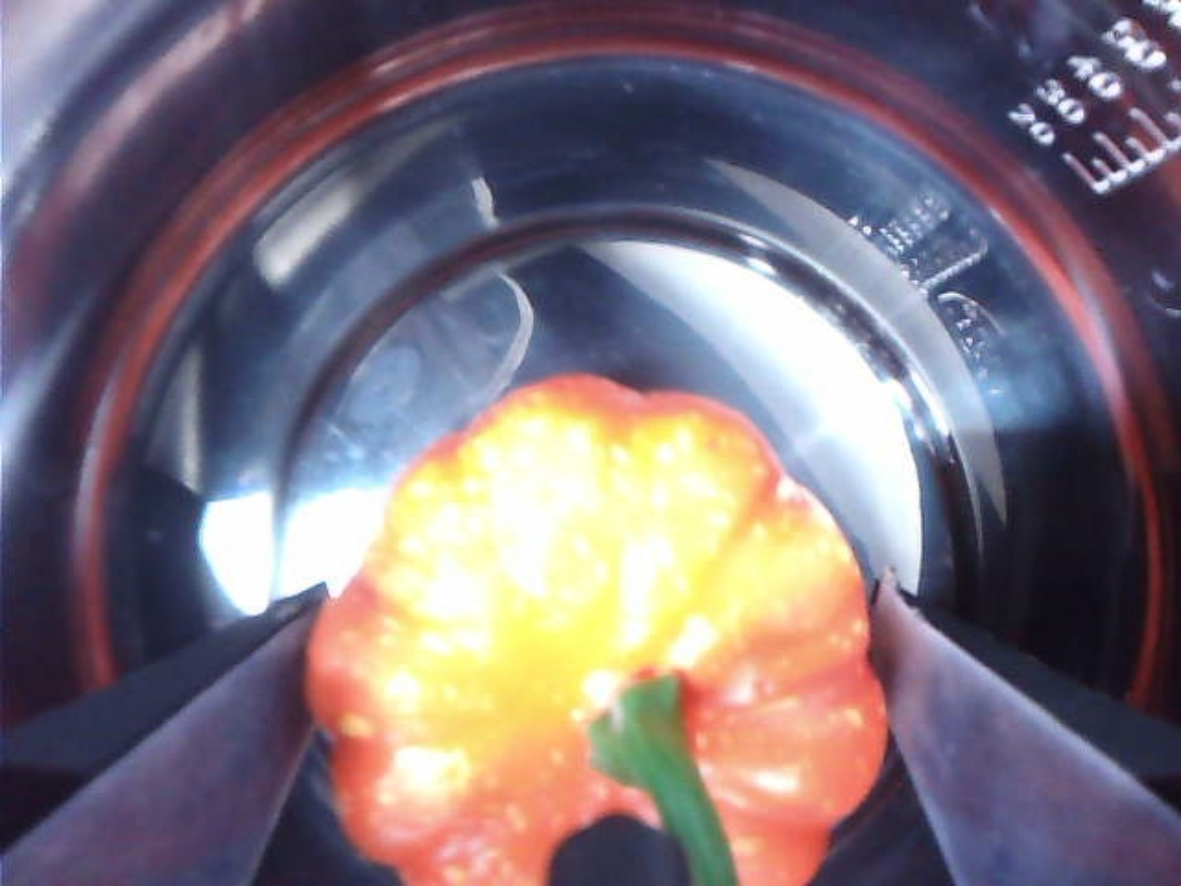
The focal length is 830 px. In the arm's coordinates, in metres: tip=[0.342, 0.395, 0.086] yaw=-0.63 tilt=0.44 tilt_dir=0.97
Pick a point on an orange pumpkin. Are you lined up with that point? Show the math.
Orange pumpkin: at (556, 556)
Going straight down, the gripper lands at: (604, 601)
Offset right in the picture ~ -0.006 m
Offset up in the picture ~ 0.009 m
Picture right, in the arm's axes = (cos(yaw), sin(yaw)) = (cos(-0.63), sin(-0.63)) = (0.808, -0.589)
Picture up, in the arm's axes = (-sin(yaw), cos(yaw)) = (0.589, 0.808)
Move = offset right * picture right + offset up * picture up = -0.006 * (0.808, -0.589) + 0.009 * (0.589, 0.808) = (0.000, 0.011) m
Target = tip + move = (0.342, 0.395) + (0.000, 0.011) = (0.342, 0.406) m
Distance to move = sqrt(0.000**2 + 0.011**2) = 0.011 m
Lined up (within 0.02 m)? 0.011 < 0.02, so yes
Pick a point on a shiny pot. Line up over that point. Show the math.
Shiny pot: at (1034, 370)
Going straight down, the gripper lands at: (604, 601)
Offset right in the picture ~ 0.077 m
Offset up in the picture ~ 0.041 m
Picture right, in the arm's axes = (cos(yaw), sin(yaw)) = (cos(-0.63), sin(-0.63)) = (0.808, -0.589)
Picture up, in the arm's axes = (-sin(yaw), cos(yaw)) = (0.589, 0.808)
Move = offset right * picture right + offset up * picture up = 0.077 * (0.808, -0.589) + 0.041 * (0.589, 0.808) = (0.086, -0.012) m
Target = tip + move = (0.342, 0.395) + (0.086, -0.012) = (0.428, 0.383) m
Distance to move = sqrt(0.086**2 + (-0.012)**2) = 0.087 m
Already lined up (within 0.02 m)? 0.087 >= 0.02, so no
